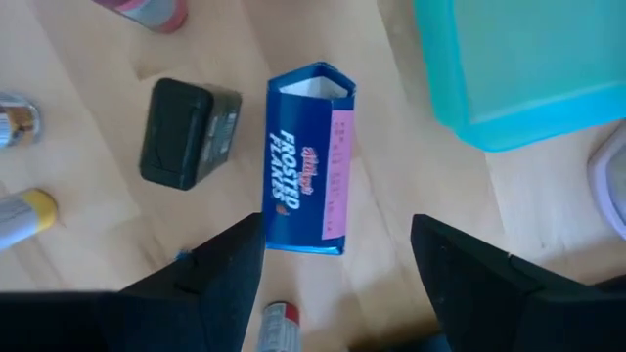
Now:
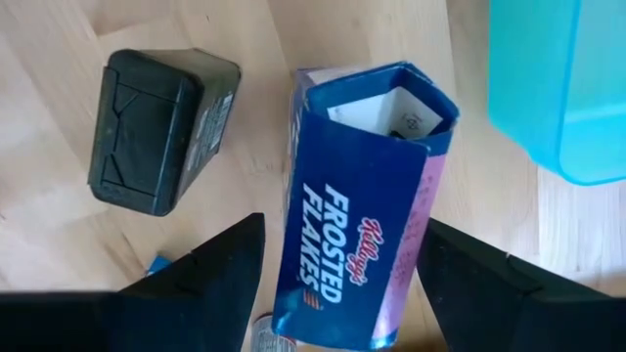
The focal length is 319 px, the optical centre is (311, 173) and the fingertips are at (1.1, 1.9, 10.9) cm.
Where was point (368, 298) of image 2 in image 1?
[315, 204]
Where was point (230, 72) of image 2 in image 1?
[233, 95]
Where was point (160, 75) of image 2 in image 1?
[187, 91]
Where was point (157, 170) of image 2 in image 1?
[183, 154]
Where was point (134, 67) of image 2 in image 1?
[170, 87]
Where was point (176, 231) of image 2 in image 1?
[195, 230]
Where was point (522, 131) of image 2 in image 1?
[451, 118]
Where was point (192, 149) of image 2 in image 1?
[207, 143]
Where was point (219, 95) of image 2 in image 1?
[225, 110]
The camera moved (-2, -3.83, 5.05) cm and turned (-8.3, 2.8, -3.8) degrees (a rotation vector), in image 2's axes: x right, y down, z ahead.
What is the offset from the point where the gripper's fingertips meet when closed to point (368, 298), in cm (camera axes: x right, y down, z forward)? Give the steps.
Match in image 1: (315, 204)
Lens distortion: small
Without the rotation = (315, 204) rotated by (8.3, -2.8, 3.8) degrees = (299, 157)
Parallax in y = 157 - 298 = -141 px
Pixels from centre = 157 - 173 = -16 px
Depth = (focal length · move down - pixels from centre · move ahead) / parallax = (319 · (-3.83) - (-16) · 5.05) / (-141) = (-1221.77 - (-80.8)) / (-141) = -1140.97 / (-141) = 8.1 cm
Right of the camera = (x - centre x) · depth / focal length = (368 - 311) · 8.1 / 319 = 1.4 cm
Down from the camera = (y - centre y) · depth / focal length = (298 - 173) · 8.1 / 319 = 3.2 cm
Offset = (right, down, depth) - fingertips = (1.4, 3.2, 8.1) - (1.1, 1.9, 10.9) = (0.3, 1.3, -2.8) cm
Between the fingers? maybe
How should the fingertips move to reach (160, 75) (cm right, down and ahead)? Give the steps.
Match in image 1: (187, 91)
Lens distortion: small
Without the rotation = (187, 91) rotated by (8.3, -2.8, 3.8) degrees = (169, 28)
Parallax in y = 28 - 75 = -47 px
Pixels from centre = 28 - 173 = -145 px
Depth = (focal length · move down - pixels from centre · move ahead) / parallax = (319 · (-3.83) - (-145) · 5.05) / (-47) = (-1221.77 - (-732.25)) / (-47) = -489.52 / (-47) = 10.4 cm
Right of the camera = (x - centre x) · depth / focal length = (160 - 311) · 10.4 / 319 = -4.9 cm
Down from the camera = (y - centre y) · depth / focal length = (75 - 173) · 10.4 / 319 = -3.2 cm
Offset = (right, down, depth) - fingertips = (-4.9, -3.2, 10.4) - (1.1, 1.9, 10.9) = (-6.0, -5.1, -0.5) cm
Between the fingers? no
